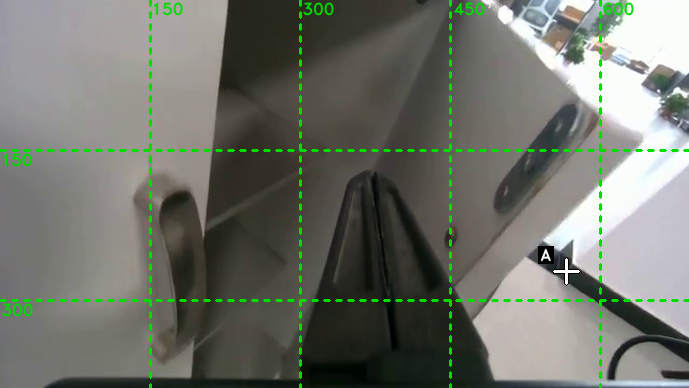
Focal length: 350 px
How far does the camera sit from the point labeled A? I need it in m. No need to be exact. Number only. 1.3
